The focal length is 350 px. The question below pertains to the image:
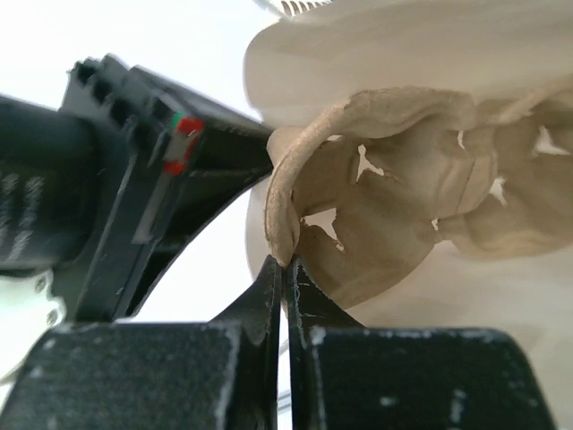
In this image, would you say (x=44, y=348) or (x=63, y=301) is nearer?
(x=44, y=348)

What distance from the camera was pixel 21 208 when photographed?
0.105m

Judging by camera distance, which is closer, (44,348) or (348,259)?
(44,348)

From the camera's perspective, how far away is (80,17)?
1.846ft

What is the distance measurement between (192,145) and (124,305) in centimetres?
7.3

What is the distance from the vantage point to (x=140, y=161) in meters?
0.116

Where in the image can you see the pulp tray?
[403, 188]

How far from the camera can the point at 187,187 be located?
0.488 feet

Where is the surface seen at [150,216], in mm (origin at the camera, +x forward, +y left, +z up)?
(134, 53, 1)

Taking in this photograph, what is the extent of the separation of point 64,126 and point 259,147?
0.286 feet

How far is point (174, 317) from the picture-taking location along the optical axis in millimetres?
664

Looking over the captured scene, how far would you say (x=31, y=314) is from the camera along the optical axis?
0.147 meters

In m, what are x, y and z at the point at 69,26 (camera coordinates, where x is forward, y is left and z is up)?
(0.558, 0.355, 0.308)

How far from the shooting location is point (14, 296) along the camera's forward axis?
0.151 meters

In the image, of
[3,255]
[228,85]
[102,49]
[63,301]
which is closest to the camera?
[3,255]

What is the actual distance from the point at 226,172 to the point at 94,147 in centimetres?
6.2

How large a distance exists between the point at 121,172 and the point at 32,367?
0.307 feet

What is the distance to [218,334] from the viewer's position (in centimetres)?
3.4
